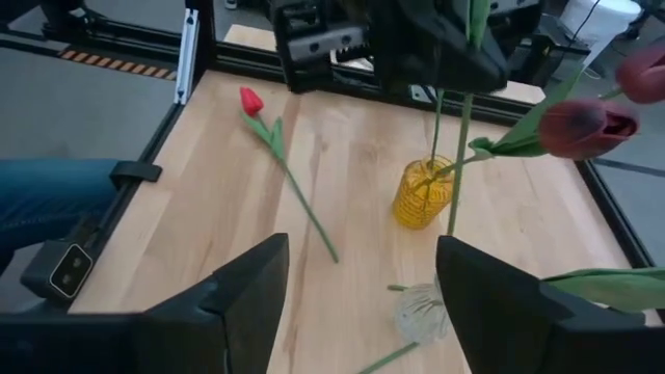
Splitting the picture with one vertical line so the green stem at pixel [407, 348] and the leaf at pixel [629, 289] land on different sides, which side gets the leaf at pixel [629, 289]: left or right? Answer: right
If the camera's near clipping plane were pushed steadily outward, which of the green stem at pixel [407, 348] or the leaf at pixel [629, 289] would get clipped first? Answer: the leaf
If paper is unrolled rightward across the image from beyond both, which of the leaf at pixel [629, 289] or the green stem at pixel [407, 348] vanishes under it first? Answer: the green stem
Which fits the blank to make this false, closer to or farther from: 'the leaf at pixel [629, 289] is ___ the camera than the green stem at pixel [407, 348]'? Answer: farther from
